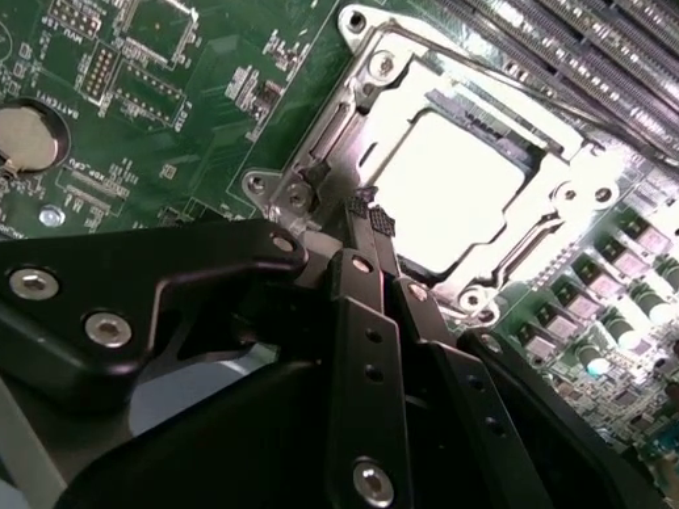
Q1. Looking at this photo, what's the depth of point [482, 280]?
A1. 17.8 cm

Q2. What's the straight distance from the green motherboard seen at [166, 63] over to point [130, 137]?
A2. 2.5 cm

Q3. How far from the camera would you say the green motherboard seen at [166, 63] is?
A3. 14.5 cm

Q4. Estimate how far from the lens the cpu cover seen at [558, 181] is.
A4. 15.9 cm

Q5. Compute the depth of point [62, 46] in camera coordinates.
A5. 14.3 cm

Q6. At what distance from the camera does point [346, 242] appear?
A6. 14.1 cm

